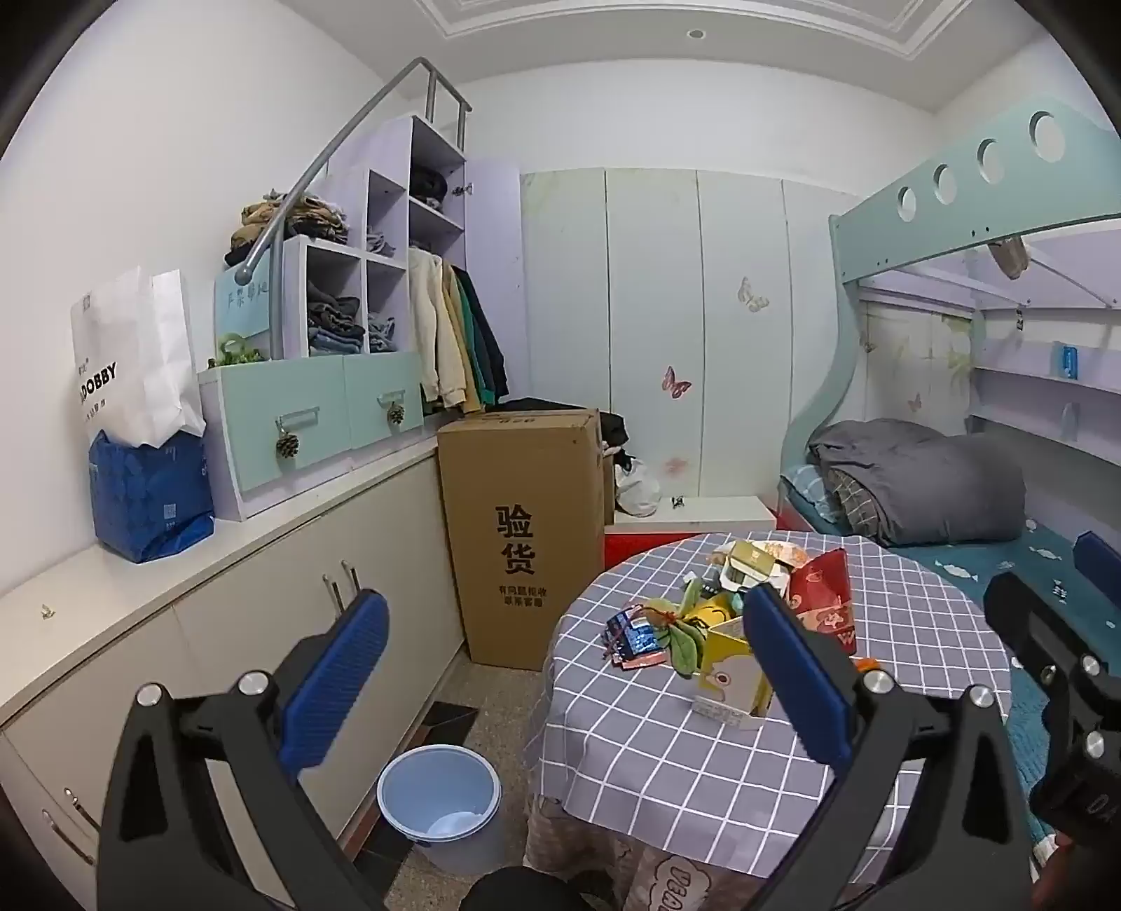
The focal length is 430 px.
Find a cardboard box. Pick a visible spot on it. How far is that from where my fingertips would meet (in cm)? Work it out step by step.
Where the fingertips would meet: at (562, 580), depth ≈ 13.1 cm
Cardboard box: at (519, 476), depth ≈ 118.0 cm
Ahead = object depth − fingertip depth = 118.0 − 13.1 = 104.9 cm
Right of the fingertips ≈ -12.1 cm
Down from the fingertips ≈ -1.3 cm
Distance = √(ahead² + right² + down²) = √(104.9² + (-12.1)² + (-1.3)²) = 105.6 cm
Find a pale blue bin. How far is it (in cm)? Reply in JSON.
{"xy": [441, 795], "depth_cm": 74.5}
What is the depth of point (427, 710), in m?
1.118
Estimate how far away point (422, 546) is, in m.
1.159
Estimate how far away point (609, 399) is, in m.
1.797
